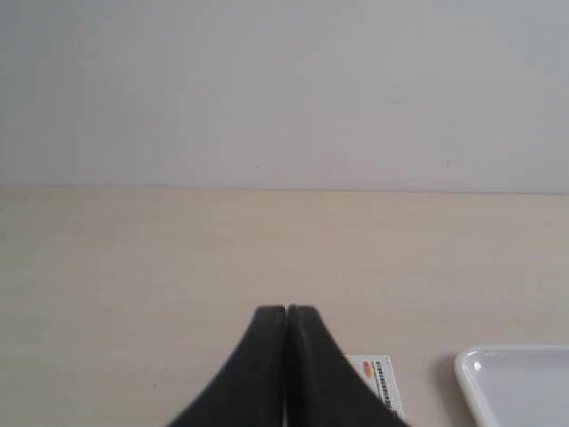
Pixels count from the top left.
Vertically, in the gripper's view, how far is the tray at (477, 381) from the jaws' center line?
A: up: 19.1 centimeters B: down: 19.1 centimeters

B: down: 19.1 centimeters

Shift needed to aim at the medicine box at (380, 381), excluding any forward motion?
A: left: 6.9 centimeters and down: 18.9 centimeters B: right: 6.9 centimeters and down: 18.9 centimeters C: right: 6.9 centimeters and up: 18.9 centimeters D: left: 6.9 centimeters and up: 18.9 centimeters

B: right: 6.9 centimeters and down: 18.9 centimeters

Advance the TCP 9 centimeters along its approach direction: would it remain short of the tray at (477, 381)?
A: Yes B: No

A: Yes

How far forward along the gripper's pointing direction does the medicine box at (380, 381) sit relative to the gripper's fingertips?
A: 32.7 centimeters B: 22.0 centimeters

B: 22.0 centimeters

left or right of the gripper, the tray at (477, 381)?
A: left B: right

B: right

